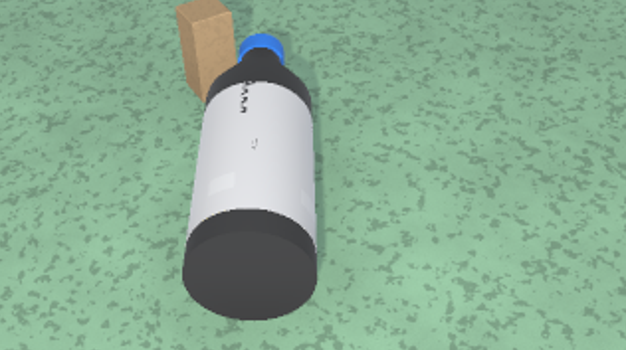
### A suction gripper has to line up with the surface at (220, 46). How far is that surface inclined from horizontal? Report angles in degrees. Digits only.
90

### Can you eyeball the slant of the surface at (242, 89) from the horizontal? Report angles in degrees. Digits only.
11

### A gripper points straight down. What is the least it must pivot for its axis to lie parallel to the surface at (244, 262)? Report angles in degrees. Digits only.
0

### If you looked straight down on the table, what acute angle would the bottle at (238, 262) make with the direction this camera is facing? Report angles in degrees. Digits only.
0

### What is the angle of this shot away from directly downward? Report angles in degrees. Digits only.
48

